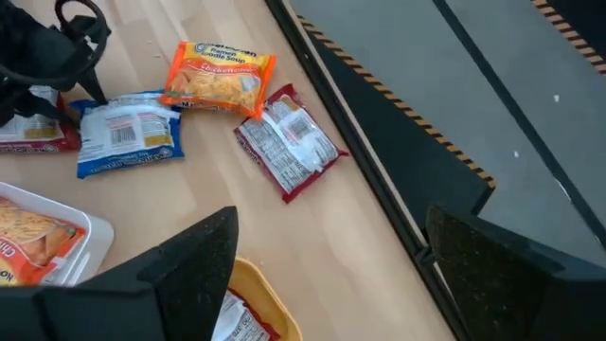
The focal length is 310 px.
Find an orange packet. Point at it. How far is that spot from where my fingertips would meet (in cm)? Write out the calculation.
Where the fingertips would meet: at (331, 222), depth ≈ 10.9 cm
Orange packet: at (220, 75), depth ≈ 43.6 cm
Forward = object depth - fingertip depth = 43.6 - 10.9 = 32.7 cm
Right of the fingertips ≈ -12.6 cm
Down from the fingertips ≈ -15.2 cm
Distance = √(forward² + right² + down²) = √(32.7² + (-12.6)² + (-15.2)²) = 38.2 cm
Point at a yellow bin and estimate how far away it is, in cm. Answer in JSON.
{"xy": [249, 283], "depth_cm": 37.0}
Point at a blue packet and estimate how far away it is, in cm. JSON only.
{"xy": [129, 127], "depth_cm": 41.0}
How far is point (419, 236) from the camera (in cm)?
45.3
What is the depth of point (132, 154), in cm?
40.1
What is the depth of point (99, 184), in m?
0.423
